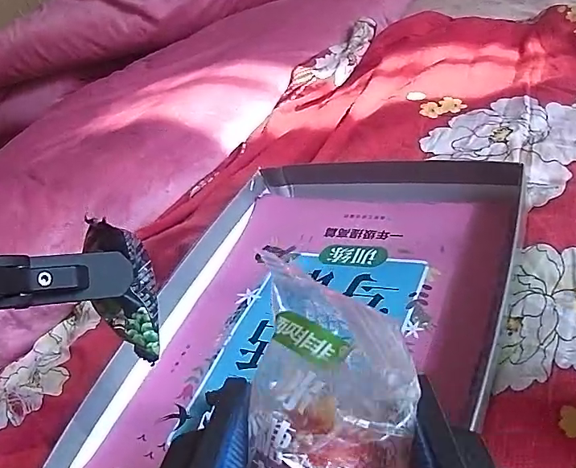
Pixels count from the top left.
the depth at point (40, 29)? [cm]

70.3

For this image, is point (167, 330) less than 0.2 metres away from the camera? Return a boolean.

False

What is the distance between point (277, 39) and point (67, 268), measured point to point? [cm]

57.8

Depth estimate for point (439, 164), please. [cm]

34.3

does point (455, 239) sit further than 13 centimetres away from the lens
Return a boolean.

True

